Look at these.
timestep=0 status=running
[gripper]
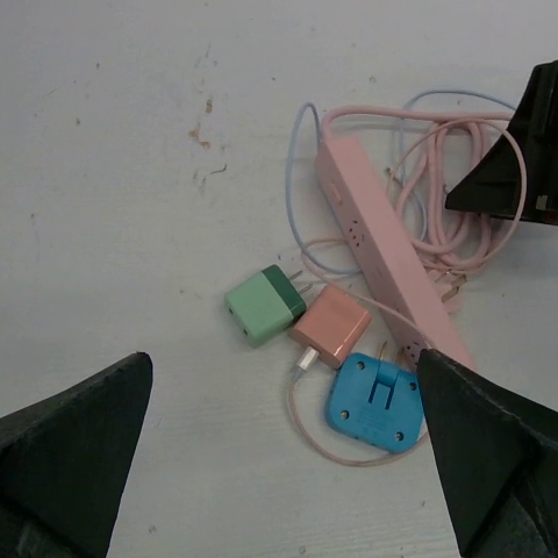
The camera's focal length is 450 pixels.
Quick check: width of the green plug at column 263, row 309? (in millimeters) 46 millimetres
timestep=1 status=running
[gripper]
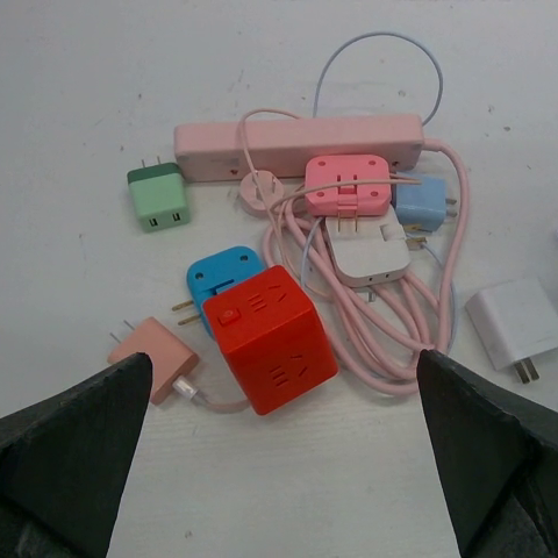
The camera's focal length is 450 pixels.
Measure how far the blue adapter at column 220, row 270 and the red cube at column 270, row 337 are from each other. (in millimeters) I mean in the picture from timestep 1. 103 millimetres
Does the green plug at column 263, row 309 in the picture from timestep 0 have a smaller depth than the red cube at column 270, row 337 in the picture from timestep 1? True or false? False
